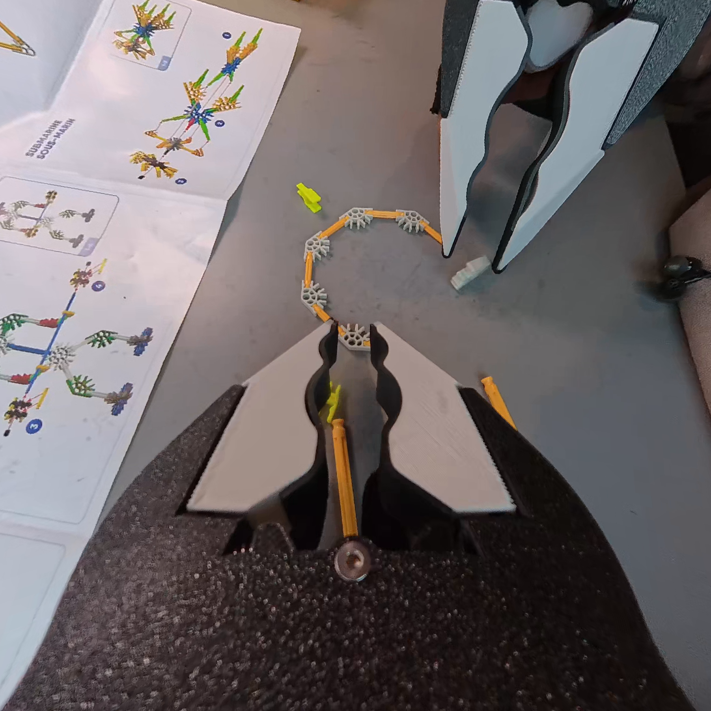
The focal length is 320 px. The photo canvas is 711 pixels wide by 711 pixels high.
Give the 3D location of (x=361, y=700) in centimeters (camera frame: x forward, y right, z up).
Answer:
(3.8, 0.1, -4.2)

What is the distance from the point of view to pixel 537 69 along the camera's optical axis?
0.159m

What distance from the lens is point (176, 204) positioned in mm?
202

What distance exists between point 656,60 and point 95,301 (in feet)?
0.918

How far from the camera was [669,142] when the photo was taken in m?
0.252

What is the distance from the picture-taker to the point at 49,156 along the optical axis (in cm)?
21.1

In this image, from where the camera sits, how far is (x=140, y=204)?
0.201m

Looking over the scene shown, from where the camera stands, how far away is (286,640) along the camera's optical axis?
0.043m

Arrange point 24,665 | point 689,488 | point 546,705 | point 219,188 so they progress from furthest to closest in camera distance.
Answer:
point 219,188, point 689,488, point 24,665, point 546,705

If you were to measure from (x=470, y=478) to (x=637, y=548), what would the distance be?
14.4 cm

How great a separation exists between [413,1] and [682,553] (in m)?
0.466

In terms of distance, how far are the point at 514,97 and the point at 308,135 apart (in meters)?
0.136

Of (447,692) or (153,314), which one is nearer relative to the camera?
(447,692)

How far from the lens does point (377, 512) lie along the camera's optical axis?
145mm

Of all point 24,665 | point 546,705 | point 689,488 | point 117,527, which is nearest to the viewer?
point 546,705

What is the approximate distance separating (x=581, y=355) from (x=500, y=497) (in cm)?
15.4

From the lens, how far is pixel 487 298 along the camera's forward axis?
0.627 ft

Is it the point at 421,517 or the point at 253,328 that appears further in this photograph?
the point at 253,328

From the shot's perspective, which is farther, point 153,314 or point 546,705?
point 153,314

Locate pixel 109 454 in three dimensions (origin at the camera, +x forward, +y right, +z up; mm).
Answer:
(148, -114, -46)

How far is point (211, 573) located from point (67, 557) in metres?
0.136

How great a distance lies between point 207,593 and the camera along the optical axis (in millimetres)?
48

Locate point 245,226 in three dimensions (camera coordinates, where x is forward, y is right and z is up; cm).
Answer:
(20.1, -6.9, 8.0)
